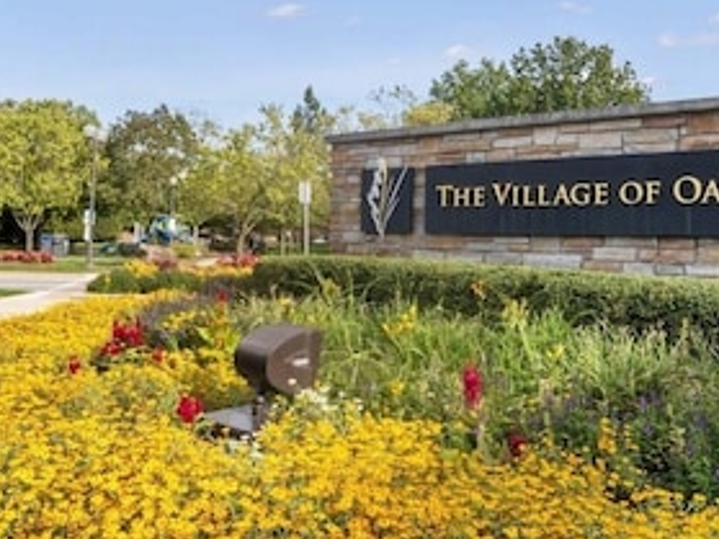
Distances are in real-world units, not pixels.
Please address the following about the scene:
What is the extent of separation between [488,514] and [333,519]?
48 centimetres

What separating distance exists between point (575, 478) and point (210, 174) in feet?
96.9

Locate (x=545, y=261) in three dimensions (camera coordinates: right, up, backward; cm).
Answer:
(208, 11, -907)

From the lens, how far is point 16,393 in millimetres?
4202

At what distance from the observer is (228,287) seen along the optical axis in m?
9.78

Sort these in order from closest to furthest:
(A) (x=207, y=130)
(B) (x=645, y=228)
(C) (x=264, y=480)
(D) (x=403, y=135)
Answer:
(C) (x=264, y=480) → (B) (x=645, y=228) → (D) (x=403, y=135) → (A) (x=207, y=130)

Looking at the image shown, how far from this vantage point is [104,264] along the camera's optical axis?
29.1m

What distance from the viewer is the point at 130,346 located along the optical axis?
19.1 feet

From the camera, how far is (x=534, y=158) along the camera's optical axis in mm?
9098

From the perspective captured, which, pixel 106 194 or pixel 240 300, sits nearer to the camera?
pixel 240 300

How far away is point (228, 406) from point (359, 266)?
3.99 metres

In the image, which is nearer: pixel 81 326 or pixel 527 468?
pixel 527 468

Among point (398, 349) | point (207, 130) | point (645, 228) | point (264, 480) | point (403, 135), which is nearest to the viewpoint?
point (264, 480)

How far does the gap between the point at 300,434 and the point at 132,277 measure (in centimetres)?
1084

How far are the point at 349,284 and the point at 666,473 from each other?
17.9 feet

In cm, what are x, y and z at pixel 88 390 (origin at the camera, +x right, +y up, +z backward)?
(-135, -59, -426)

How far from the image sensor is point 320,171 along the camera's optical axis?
29.3 metres

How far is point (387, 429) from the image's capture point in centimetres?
353

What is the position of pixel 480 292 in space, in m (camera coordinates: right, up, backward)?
(1.10, -0.19, -7.37)

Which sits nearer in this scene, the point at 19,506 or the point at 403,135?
the point at 19,506

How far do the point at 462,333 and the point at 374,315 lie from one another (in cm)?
153

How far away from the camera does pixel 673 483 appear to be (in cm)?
349

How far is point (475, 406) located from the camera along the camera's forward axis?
3.80m
